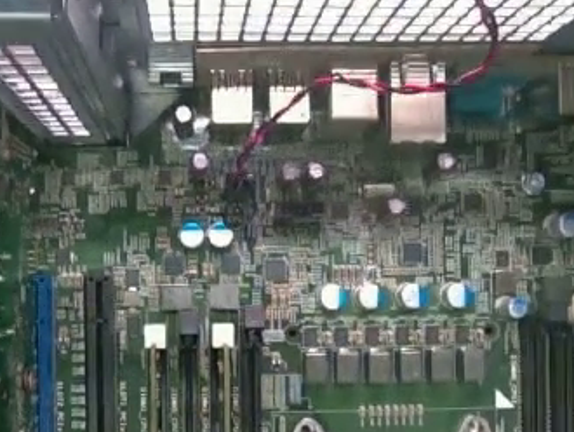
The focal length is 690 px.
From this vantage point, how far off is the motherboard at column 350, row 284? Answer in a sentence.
The motherboard at column 350, row 284 sits 23.2 centimeters from the camera.
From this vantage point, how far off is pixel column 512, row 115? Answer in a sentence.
Pixel column 512, row 115 sits 24.5 centimeters from the camera.
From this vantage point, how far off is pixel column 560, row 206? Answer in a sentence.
Pixel column 560, row 206 sits 24.5 centimeters from the camera.
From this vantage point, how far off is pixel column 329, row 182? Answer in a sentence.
Pixel column 329, row 182 sits 23.5 centimeters from the camera.
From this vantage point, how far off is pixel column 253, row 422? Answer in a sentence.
Pixel column 253, row 422 sits 22.2 centimeters from the camera.
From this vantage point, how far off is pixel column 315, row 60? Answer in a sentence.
Pixel column 315, row 60 sits 20.8 centimeters from the camera.
